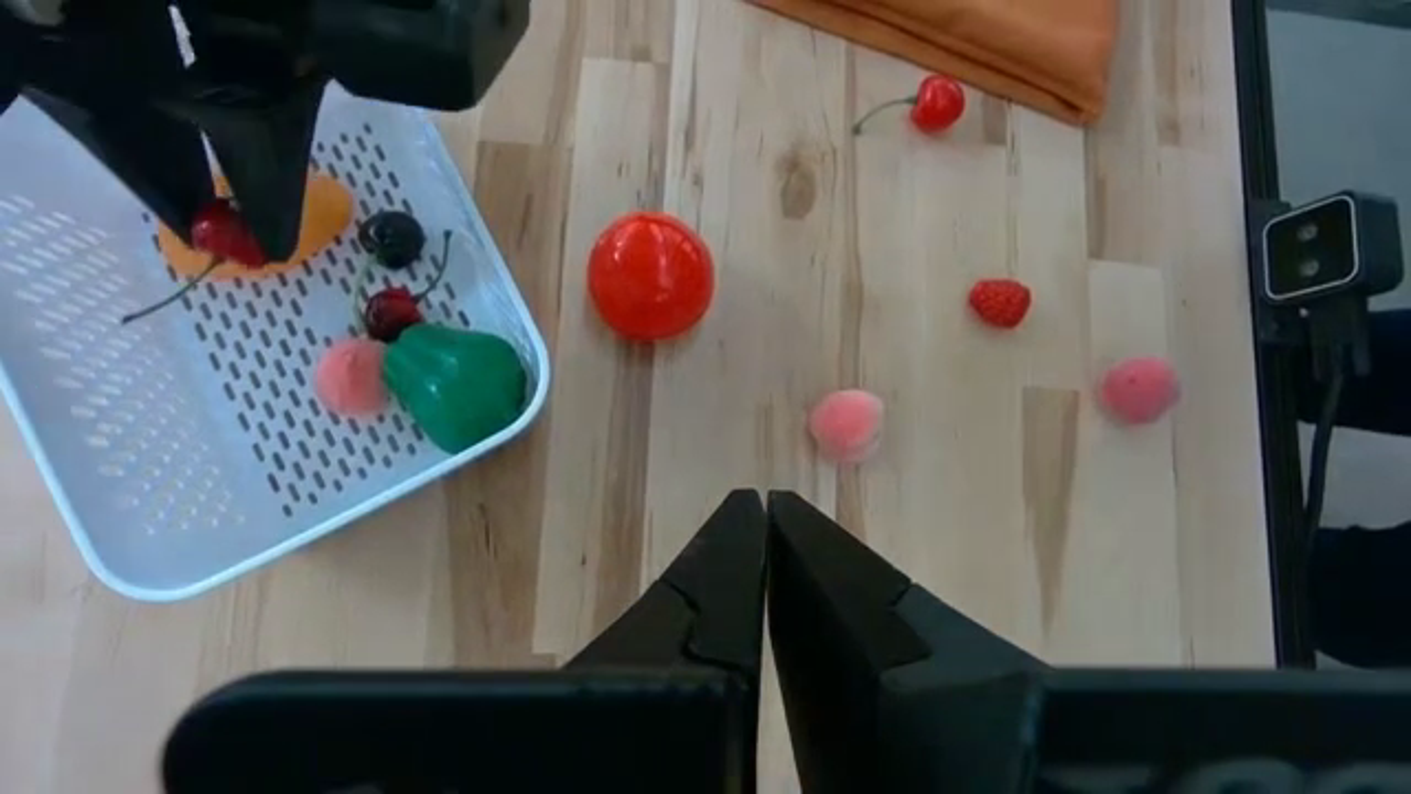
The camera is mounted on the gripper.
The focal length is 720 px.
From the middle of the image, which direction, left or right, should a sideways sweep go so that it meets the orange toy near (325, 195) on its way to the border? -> left
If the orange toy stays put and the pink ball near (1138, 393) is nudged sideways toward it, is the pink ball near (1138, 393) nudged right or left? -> left
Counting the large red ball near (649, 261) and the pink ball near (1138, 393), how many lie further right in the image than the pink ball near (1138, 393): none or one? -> none
